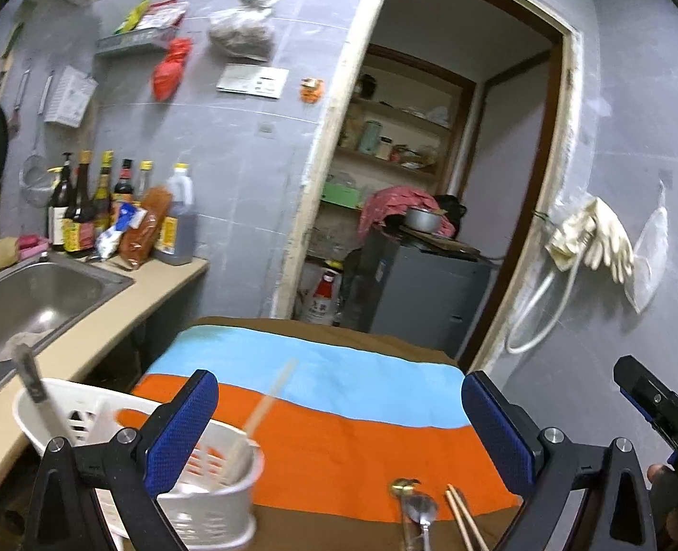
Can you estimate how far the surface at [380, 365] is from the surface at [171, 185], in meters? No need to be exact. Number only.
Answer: 0.63
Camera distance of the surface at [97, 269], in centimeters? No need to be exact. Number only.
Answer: 51
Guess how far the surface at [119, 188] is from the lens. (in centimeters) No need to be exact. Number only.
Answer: 62
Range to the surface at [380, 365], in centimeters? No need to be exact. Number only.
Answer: 48
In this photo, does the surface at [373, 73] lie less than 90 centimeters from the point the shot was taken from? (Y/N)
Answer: N.
